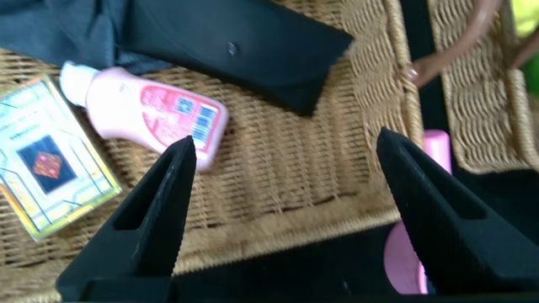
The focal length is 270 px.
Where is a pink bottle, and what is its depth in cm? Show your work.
Position in the image: (152, 109)
Edge pixels: (60, 84), (220, 139)
Size in pixels = sqrt((220 - 60)**2 + (139 - 84)**2) = 169 px
Actual size ~ 11.4 cm
Depth = focal length * actual size / size in pixels = 270 * 11.4 / 169 = 18.2 cm
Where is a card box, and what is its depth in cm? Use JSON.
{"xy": [50, 156], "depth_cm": 18.2}
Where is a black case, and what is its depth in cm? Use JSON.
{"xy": [244, 50], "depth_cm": 19.8}
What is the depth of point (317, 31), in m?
0.203
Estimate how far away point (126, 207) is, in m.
0.079
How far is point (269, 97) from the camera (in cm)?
22.0
